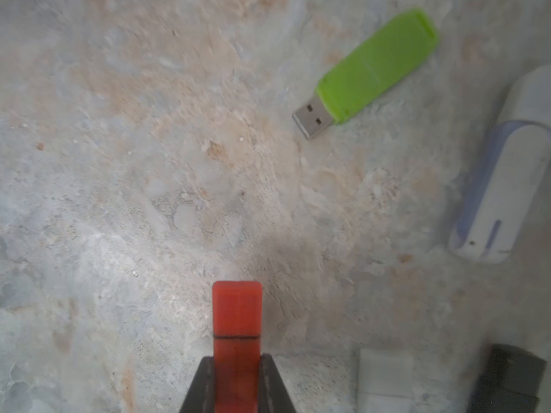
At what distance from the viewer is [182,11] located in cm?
11.1

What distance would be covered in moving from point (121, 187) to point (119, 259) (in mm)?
34

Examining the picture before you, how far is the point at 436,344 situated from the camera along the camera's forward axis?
0.119 m

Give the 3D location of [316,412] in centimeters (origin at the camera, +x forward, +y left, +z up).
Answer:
(11.8, -1.9, -9.2)

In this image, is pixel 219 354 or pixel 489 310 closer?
pixel 219 354

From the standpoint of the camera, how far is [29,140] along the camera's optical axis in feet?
0.358

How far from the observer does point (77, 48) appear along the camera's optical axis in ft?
0.358

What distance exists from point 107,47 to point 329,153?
11.2cm

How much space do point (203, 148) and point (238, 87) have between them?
29 mm

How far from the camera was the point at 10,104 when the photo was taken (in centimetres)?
10.8

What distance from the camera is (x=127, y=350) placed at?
11.4 cm

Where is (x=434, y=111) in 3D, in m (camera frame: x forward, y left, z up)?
(0.116, -0.063, 0.035)

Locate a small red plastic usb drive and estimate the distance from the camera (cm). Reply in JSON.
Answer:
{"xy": [237, 316], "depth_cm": 8.0}

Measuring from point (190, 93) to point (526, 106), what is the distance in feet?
0.425

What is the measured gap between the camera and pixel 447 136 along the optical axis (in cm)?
11.7

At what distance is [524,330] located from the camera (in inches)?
4.74

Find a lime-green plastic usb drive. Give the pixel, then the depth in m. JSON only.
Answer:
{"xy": [377, 63], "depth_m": 0.107}
